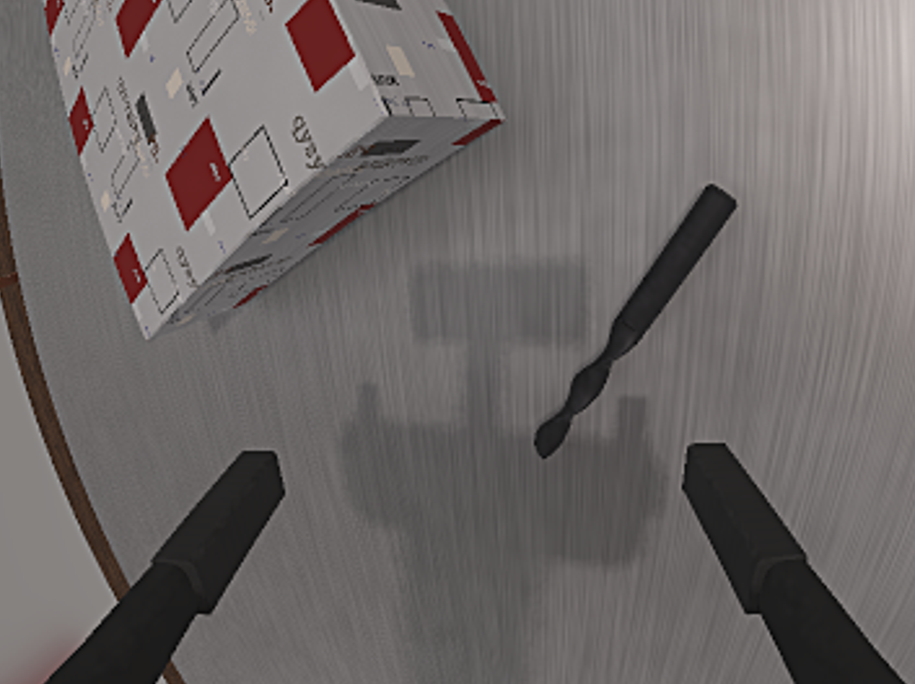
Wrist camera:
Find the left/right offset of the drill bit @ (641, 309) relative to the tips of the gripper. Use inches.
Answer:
Right: 1.7 in.
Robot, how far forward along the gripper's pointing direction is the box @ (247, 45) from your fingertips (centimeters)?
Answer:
5.1 cm.
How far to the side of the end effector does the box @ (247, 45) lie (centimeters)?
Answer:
Left: 6.7 cm.
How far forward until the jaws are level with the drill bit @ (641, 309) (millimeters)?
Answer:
55 mm.
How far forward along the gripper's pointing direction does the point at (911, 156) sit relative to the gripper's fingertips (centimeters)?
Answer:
2.7 cm.
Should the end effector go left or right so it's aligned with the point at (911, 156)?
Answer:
Right.
